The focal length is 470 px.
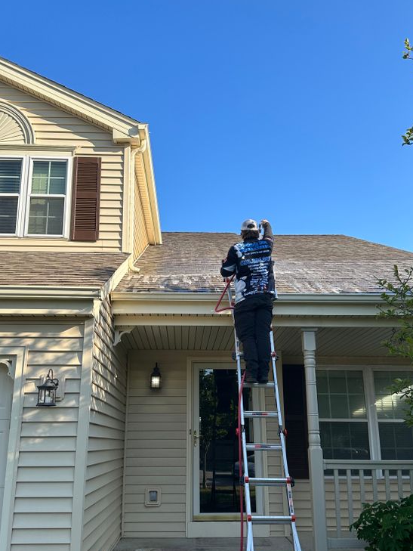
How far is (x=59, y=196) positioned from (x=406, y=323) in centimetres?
433

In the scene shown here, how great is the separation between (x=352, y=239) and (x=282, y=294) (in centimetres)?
499

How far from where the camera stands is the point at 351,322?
5.14 metres

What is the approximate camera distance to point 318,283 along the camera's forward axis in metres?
5.54

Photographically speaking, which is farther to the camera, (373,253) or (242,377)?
(373,253)

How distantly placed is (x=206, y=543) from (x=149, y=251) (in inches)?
180

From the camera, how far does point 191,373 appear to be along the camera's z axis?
249 inches

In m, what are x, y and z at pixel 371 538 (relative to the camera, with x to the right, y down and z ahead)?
(1.36, 2.18, 3.73)

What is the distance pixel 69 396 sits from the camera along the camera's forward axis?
3.98 meters

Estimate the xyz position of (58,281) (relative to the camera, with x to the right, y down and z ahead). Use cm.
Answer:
(-139, 6, 435)

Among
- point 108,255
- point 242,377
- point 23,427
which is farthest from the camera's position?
point 108,255

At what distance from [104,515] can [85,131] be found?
473cm

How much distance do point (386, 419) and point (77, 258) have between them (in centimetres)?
473

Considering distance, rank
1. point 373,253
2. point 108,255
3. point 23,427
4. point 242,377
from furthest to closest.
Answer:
1. point 373,253
2. point 108,255
3. point 242,377
4. point 23,427

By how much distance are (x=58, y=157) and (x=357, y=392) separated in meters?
5.20

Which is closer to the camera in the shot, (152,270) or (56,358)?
(56,358)

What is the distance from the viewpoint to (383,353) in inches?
255

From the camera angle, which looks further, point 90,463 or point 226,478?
point 226,478

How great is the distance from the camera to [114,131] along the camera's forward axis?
624 cm

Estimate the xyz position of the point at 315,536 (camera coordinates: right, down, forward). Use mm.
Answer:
(1066, 2536, 4374)

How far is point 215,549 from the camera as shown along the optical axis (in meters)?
5.03

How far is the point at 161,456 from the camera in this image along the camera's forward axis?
6.00m

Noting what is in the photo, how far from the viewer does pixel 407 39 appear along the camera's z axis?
13.0 feet
